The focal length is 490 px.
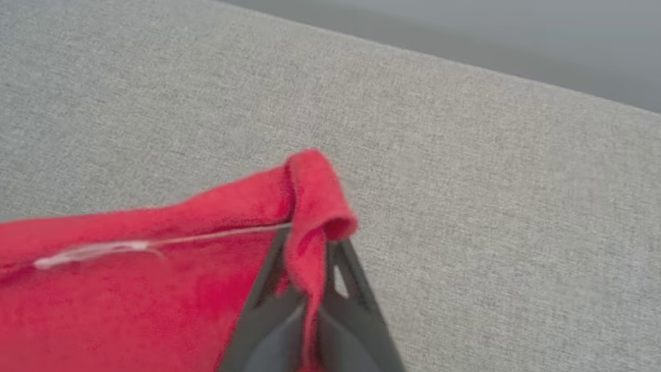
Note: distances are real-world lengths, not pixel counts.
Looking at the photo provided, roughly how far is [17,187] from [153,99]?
0.304ft

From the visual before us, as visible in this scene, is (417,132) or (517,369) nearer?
(517,369)

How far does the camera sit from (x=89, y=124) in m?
0.278

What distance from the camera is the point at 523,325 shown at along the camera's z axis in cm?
25.0

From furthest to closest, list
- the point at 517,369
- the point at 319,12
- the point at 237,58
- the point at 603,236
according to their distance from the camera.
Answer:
the point at 319,12, the point at 237,58, the point at 603,236, the point at 517,369

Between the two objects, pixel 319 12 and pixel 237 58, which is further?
pixel 319 12

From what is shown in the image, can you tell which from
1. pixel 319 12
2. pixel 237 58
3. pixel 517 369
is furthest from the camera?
pixel 319 12

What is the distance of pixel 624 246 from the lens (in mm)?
275

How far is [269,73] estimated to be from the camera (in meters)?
0.309

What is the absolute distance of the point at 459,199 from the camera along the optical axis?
0.911 ft

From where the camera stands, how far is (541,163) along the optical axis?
0.968ft

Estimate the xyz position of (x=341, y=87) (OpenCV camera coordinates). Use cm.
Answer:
(0.6, -6.2, 30.9)

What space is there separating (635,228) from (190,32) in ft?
0.973

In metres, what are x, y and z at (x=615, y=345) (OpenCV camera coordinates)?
(0.142, 0.080, 0.251)

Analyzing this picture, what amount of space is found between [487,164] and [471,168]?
0.010m

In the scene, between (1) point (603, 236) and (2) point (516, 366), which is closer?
(2) point (516, 366)

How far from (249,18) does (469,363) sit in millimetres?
256

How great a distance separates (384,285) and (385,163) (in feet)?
0.237

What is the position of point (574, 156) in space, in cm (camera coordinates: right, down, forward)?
(14.5, -1.8, 30.0)

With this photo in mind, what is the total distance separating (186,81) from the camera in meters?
0.299

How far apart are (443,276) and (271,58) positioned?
0.174 meters

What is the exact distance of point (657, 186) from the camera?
0.972 ft

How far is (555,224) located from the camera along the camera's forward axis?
276mm
